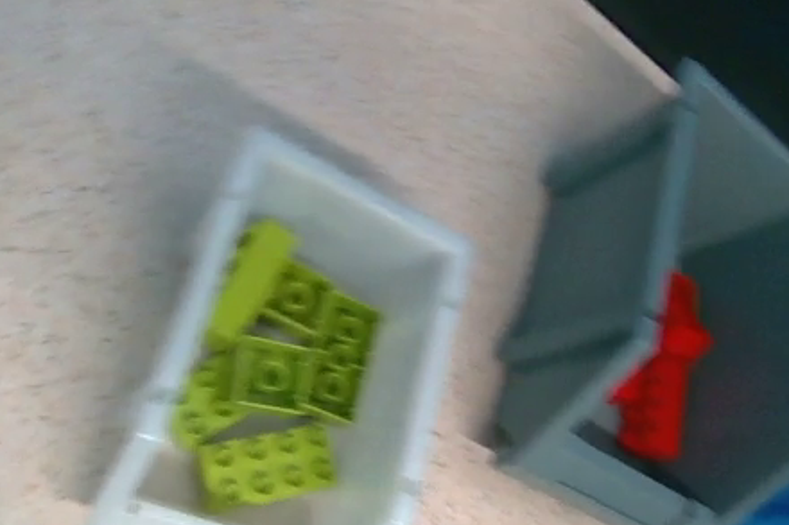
To push the green brick located at (271, 368) aside, should the gripper travel along the left or right part of the frame?
left
Could the gripper sweep through the whole right half of the photo and hit the green brick located at (271, 368)?
no
Would it be a mistake to say the green brick located at (271, 368) is bigger than the grey container located at (682, 169)?
yes
If the left arm grips the green brick located at (271, 368) across its width and the right arm grips the grey container located at (682, 169) the same way, which arm's gripper is open narrower, left arm or right arm?
left arm
